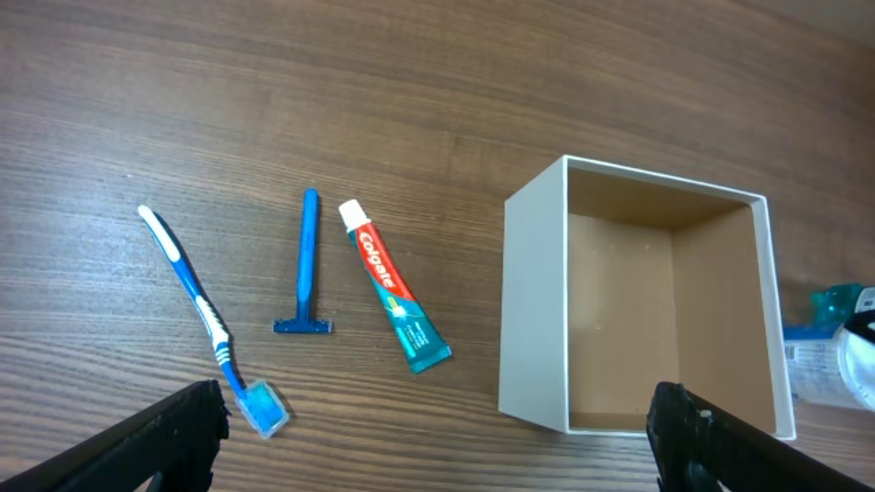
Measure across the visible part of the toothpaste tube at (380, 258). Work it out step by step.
True size ≈ 14.4 cm
Edges: (351, 199), (433, 363)
Apparent size = √((433 - 351)² + (363 - 199)²) = 183 px
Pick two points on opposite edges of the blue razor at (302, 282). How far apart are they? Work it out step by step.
True size ≈ 9.6 cm
Edges: (302, 208), (302, 332)
Apparent size = 332 - 208 = 124 px
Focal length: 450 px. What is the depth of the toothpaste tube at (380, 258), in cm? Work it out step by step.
Depth = focal length × true size / apparent size = 450 × 14.4 / 183 = 35.4 cm
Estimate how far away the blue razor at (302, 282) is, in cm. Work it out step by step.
Depth = focal length × true size / apparent size = 450 × 9.6 / 124 = 34.8 cm
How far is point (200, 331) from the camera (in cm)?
31.9
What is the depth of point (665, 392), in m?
0.09
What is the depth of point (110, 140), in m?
0.33
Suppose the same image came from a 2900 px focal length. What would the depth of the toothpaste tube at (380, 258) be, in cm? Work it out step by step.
Depth = focal length × true size / apparent size = 2900 × 14.4 / 183 = 228.2 cm
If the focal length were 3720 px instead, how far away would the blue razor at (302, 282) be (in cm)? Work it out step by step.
Depth = focal length × true size / apparent size = 3720 × 9.6 / 124 = 288.0 cm
